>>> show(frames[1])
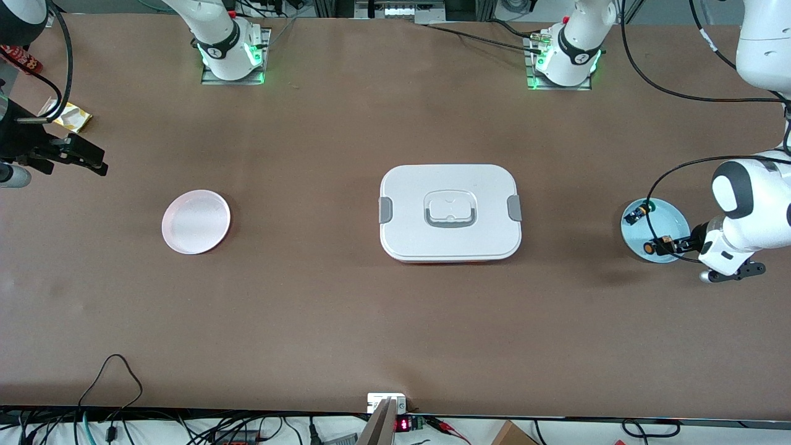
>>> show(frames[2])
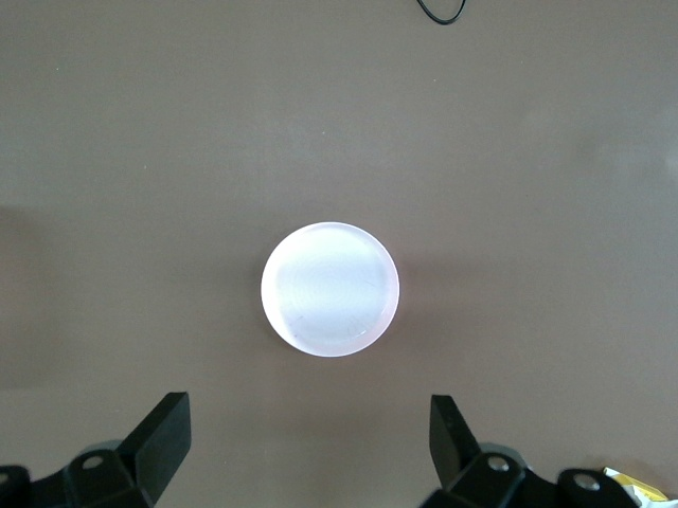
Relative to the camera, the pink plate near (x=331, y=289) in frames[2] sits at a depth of 56 centimetres.
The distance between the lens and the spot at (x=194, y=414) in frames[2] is 58 centimetres.
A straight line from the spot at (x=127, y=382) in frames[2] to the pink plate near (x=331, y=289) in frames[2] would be 32 centimetres long.
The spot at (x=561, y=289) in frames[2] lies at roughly 57 centimetres from the camera.
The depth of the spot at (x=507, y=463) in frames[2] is 10 centimetres.
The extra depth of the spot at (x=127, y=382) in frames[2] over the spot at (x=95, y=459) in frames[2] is 47 centimetres.
